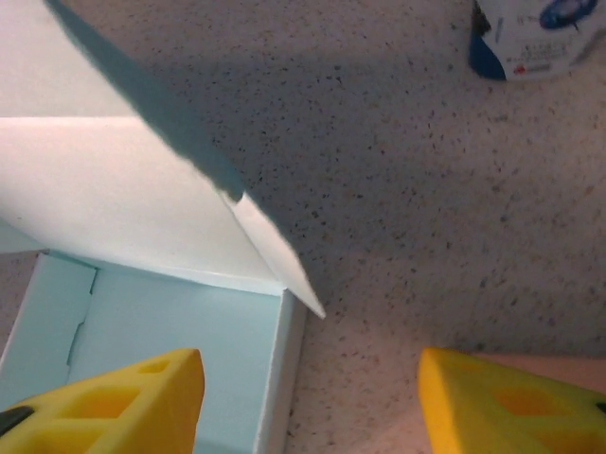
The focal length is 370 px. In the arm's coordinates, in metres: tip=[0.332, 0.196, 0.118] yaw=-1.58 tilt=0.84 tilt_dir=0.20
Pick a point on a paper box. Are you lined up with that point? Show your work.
Paper box: pixel (165, 259)
Where the gripper would land, going straight down: (357, 367)
Error right in the image: about -0.090 m
Error up in the image: about 0.052 m
Image right, in the arm's axes = (cos(yaw), sin(yaw)) = (cos(-1.58), sin(-1.58)) = (-0.009, -1.000)
Image up, in the arm's axes = (-sin(yaw), cos(yaw)) = (1.000, -0.009)
Move = error right * image right + error up * image up = -0.090 * (-0.009, -1.000) + 0.052 * (1.000, -0.009) = (0.053, 0.090) m
Goal = tip + move = (0.332, 0.196) + (0.053, 0.090) = (0.385, 0.286) m
Distance to move = sqrt(0.053^2 + 0.090^2) = 0.104 m
Lined up (within 0.02 m)? 0.104 >= 0.02, so no
